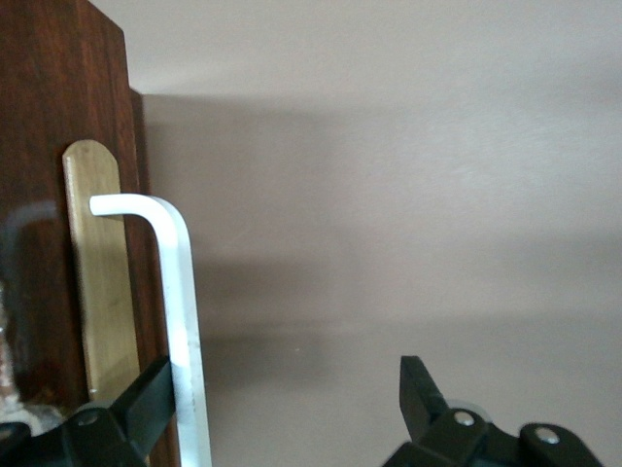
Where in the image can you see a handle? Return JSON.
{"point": [180, 293]}

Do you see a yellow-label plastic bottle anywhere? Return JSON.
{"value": false}

